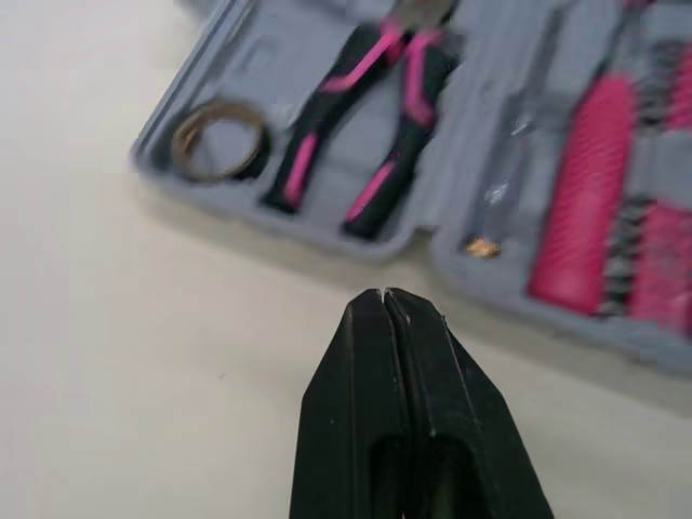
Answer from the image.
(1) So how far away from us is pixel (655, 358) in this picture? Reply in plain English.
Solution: The distance from the camera to pixel (655, 358) is 14.0 cm.
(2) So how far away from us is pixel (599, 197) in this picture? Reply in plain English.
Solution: The distance from the camera to pixel (599, 197) is 16.0 cm.
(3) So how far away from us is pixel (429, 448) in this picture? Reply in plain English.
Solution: The distance from the camera to pixel (429, 448) is 5.7 cm.
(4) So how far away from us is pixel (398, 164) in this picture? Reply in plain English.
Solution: The distance from the camera to pixel (398, 164) is 17.1 cm.
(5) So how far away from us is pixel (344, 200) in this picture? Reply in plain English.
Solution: The distance from the camera to pixel (344, 200) is 17.5 cm.
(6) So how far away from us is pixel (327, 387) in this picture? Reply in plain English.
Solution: The distance from the camera to pixel (327, 387) is 6.6 cm.
